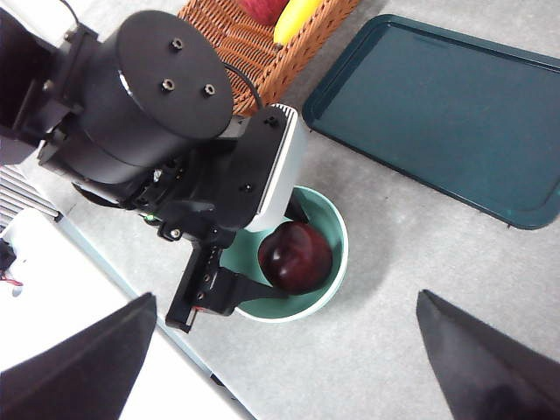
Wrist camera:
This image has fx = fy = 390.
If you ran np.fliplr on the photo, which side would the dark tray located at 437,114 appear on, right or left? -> left
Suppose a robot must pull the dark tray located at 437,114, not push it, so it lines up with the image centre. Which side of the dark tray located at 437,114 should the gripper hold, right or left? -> left
